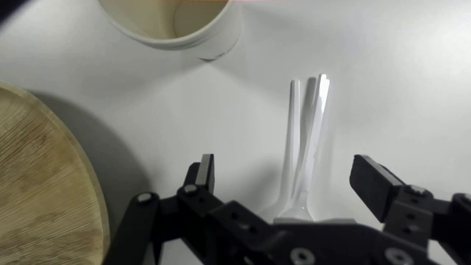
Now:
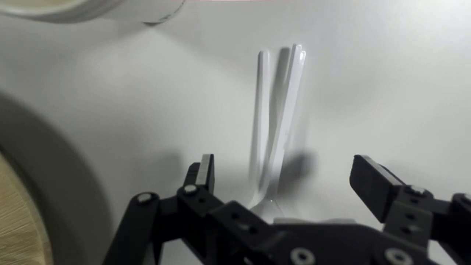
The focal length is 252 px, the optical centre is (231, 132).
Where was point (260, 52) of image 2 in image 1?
[292, 81]
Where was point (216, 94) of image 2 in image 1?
[256, 113]
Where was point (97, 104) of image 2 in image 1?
[160, 121]
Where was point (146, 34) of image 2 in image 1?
[203, 68]
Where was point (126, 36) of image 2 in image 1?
[188, 69]
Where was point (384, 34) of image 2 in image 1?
[392, 66]
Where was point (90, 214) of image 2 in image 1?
hidden
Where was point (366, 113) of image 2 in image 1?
[383, 130]
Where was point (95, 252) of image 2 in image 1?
hidden
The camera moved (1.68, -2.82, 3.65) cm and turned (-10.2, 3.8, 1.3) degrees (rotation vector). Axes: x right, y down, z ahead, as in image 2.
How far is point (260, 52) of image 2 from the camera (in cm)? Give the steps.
Same point in image 1: (292, 81)
Lens distortion: small
With the camera's turn undone = (292, 81) rotated by (10.2, -3.8, -1.3) degrees = (276, 32)
Shift in y = 32 - 52 = -20 px
Pixels from centre = 32 - 132 = -100 px
Depth = (focal length * move down - pixels from centre * move ahead) / shift = (252 * (-2.82) - (-100) * 3.65) / (-20) = (-710.64 - (-365)) / (-20) = -345.64 / (-20) = 17.3 cm
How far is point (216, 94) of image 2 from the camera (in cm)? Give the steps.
Same point in image 1: (256, 113)
Lens distortion: small
With the camera's turn undone = (256, 113) rotated by (10.2, -3.8, -1.3) degrees = (239, 67)
Shift in y = 67 - 94 = -27 px
Pixels from centre = 67 - 132 = -65 px
Depth = (focal length * move down - pixels from centre * move ahead) / shift = (252 * (-2.82) - (-65) * 3.65) / (-27) = (-710.64 - (-237.25)) / (-27) = -473.39 / (-27) = 17.5 cm
